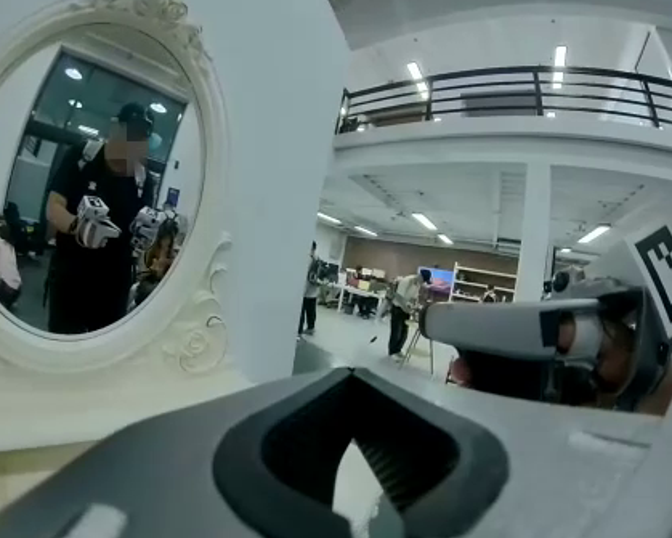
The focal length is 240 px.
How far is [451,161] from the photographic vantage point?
2.165 m

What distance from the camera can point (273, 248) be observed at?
0.677 metres

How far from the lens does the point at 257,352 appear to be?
2.278ft

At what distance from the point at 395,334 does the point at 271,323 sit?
3107 mm

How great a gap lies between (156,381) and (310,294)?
10.847 ft

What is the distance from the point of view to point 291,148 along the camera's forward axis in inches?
25.33

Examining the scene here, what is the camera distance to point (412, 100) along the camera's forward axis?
8.280 feet

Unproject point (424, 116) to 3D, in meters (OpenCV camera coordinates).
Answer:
(1.043, -1.805, 2.440)

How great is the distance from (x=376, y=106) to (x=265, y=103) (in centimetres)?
299.4

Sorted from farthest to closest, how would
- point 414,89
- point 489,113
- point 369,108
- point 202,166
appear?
point 369,108 → point 414,89 → point 489,113 → point 202,166

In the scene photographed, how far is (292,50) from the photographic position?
21.20 inches

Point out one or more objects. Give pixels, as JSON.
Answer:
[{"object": "mirror", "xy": [56, 219]}]

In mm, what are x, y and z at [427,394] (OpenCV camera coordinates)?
(33, 47, 81)

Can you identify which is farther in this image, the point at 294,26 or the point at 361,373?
the point at 294,26

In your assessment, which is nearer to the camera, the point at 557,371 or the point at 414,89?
the point at 557,371

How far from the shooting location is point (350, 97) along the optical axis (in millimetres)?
2938

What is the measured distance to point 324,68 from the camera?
66.8 cm

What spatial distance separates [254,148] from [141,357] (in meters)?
0.524
